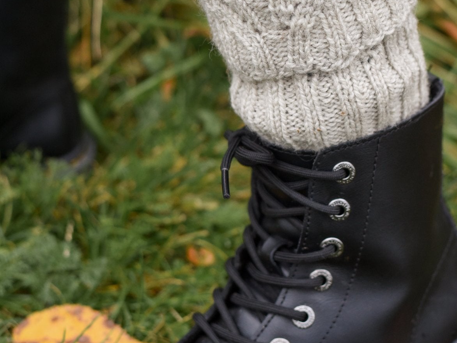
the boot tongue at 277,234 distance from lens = 57 cm
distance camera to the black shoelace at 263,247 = 56 cm
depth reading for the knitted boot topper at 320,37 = 50 cm
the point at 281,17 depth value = 50 cm
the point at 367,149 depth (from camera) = 54 cm
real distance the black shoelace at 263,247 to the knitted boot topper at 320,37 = 13 cm
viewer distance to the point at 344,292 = 56 cm
